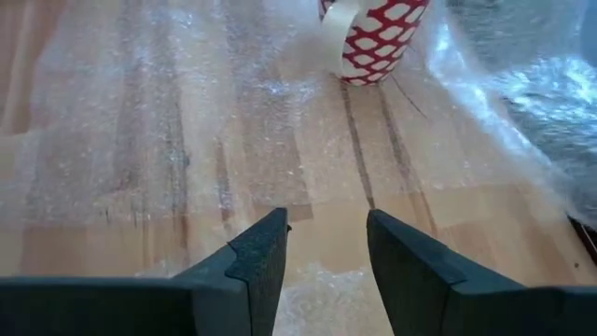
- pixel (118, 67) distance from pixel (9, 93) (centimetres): 10.7
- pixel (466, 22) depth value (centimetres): 30.2
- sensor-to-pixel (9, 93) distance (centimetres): 29.3
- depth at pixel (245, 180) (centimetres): 24.6
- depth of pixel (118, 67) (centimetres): 29.9
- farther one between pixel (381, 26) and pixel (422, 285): pixel (381, 26)
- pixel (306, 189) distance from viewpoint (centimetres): 24.1
